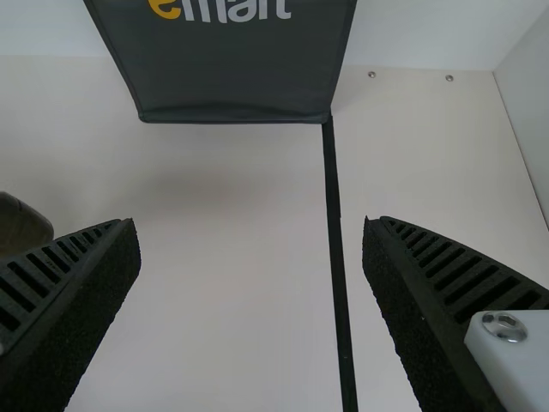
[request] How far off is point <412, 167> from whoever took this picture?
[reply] 20.2 in
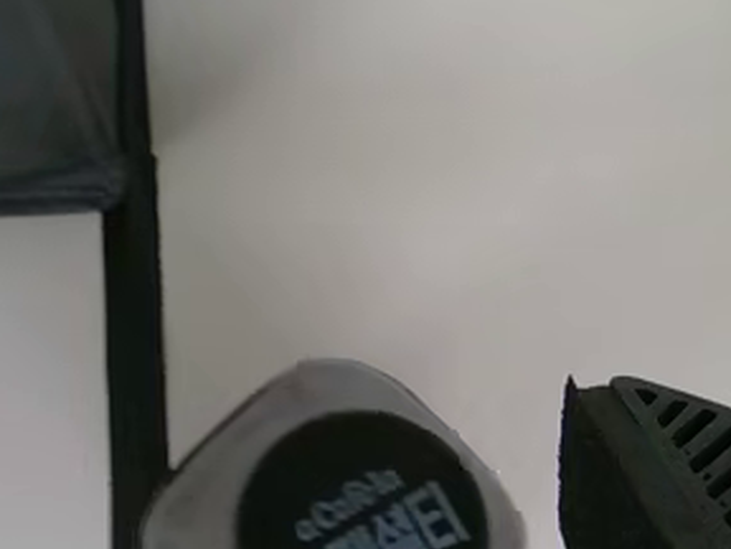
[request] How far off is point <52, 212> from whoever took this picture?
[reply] 12.8 in
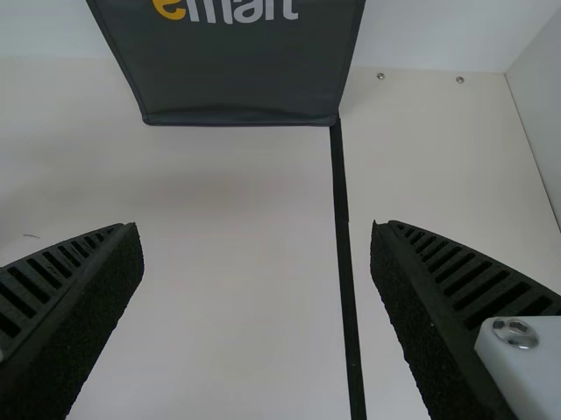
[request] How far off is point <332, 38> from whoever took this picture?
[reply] 15.5 in
